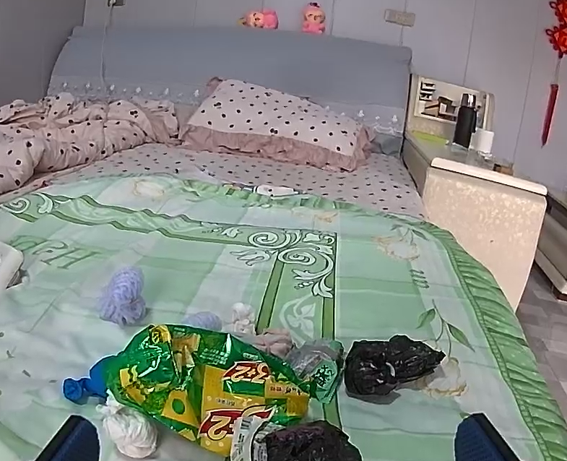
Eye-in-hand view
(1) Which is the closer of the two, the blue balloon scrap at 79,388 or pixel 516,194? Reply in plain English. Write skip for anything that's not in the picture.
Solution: Between the blue balloon scrap at 79,388 and pixel 516,194, the one that comes first in depth is the blue balloon scrap at 79,388.
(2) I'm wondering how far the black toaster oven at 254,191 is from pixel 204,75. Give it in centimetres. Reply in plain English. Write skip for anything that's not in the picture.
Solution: skip
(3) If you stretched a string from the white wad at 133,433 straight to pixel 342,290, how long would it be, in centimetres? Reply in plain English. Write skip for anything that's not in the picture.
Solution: The straight-line distance between the white wad at 133,433 and pixel 342,290 is 41.2cm.
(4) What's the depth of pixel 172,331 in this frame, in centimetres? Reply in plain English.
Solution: From the lens, pixel 172,331 is about 32.7cm away.
